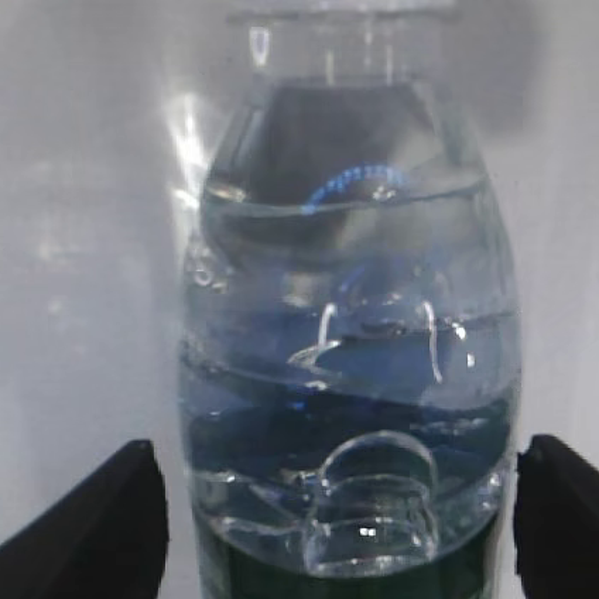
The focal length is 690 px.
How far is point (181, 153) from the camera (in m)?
0.135
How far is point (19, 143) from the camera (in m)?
0.130
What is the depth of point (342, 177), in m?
0.139
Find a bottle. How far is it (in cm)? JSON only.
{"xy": [368, 229], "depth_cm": 14.4}
